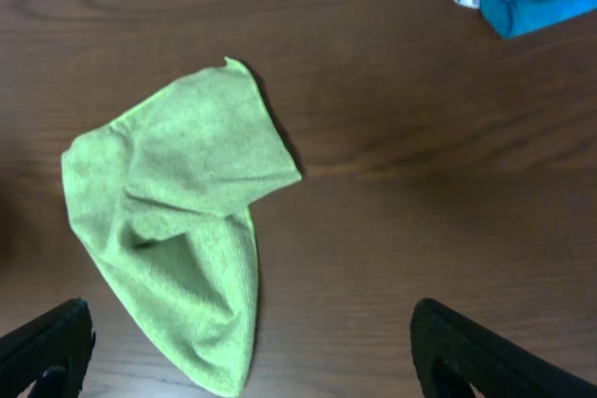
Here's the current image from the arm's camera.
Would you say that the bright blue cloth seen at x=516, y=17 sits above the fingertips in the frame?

Yes.

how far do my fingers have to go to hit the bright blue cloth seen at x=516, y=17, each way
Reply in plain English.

23.9 cm to the right, 8.6 cm up and 28.5 cm forward.

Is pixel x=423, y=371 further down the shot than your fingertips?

Yes.

